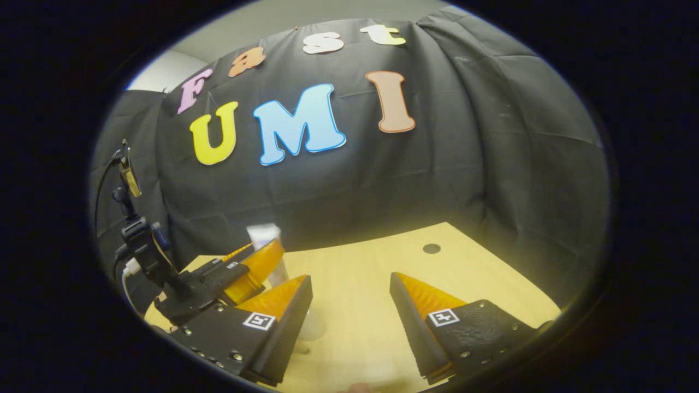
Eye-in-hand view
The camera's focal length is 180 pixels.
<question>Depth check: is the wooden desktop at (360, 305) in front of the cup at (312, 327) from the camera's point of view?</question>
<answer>No.</answer>
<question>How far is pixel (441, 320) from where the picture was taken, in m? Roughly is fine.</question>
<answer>0.07 metres.</answer>
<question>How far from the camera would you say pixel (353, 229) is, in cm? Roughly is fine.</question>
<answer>91 centimetres.</answer>
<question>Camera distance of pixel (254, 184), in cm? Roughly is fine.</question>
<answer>86 centimetres.</answer>
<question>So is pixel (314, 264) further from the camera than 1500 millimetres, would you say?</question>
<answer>No.</answer>
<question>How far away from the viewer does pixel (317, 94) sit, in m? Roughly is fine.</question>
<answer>0.71 metres.</answer>
